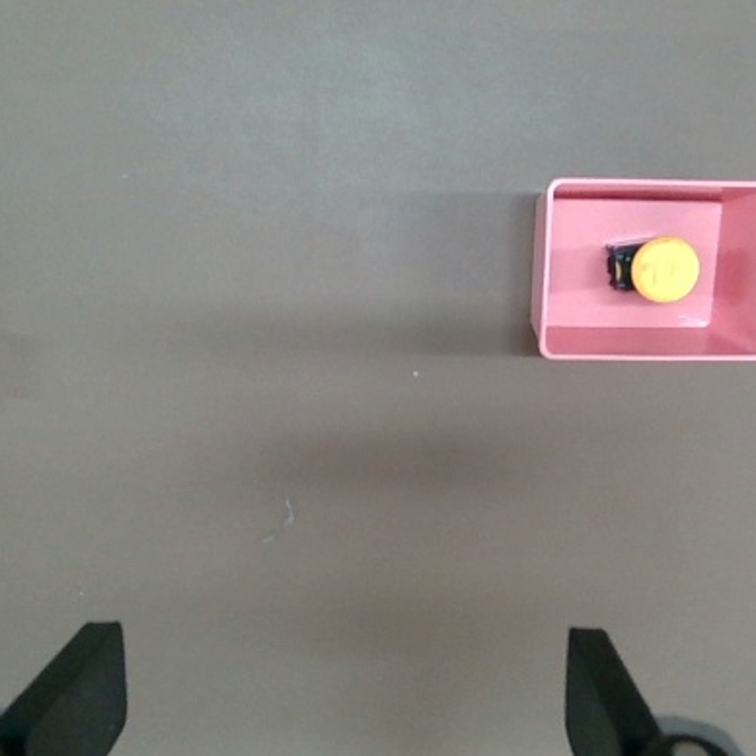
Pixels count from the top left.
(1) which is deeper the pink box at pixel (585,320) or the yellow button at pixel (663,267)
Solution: pink box
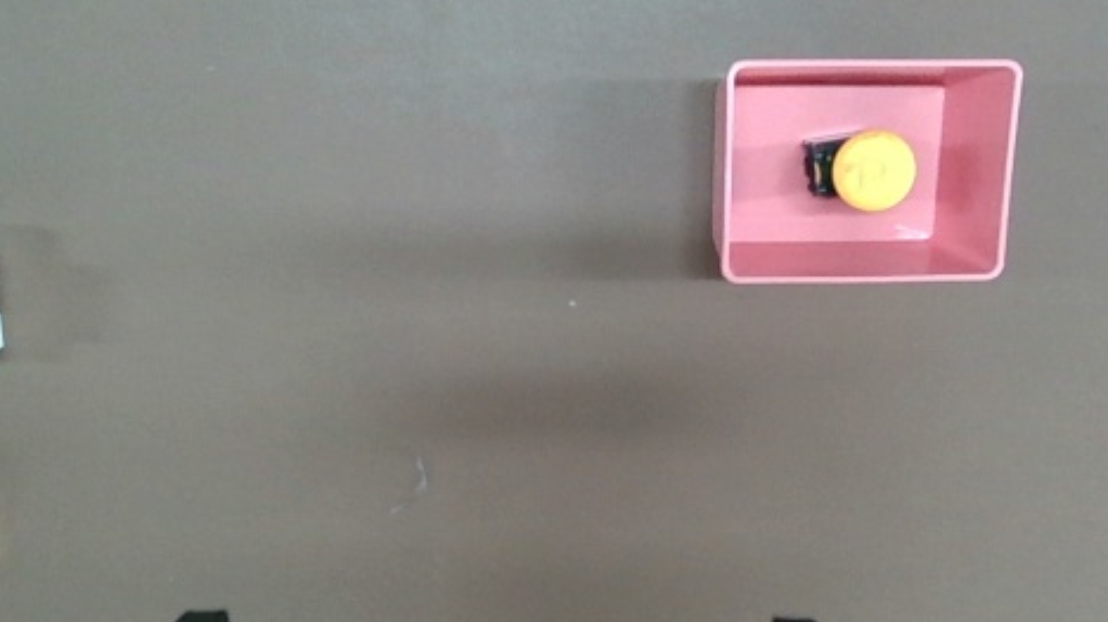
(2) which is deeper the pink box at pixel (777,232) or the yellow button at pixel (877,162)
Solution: pink box
